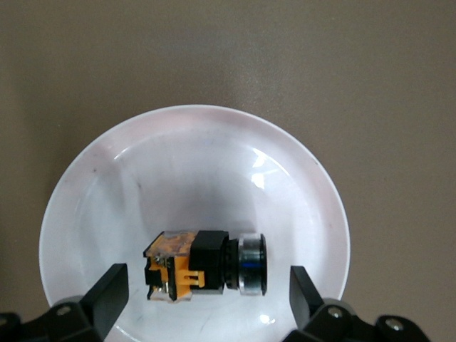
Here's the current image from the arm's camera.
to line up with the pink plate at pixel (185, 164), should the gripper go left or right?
left
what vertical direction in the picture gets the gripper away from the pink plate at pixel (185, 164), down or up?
down
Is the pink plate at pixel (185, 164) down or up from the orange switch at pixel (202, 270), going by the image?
up
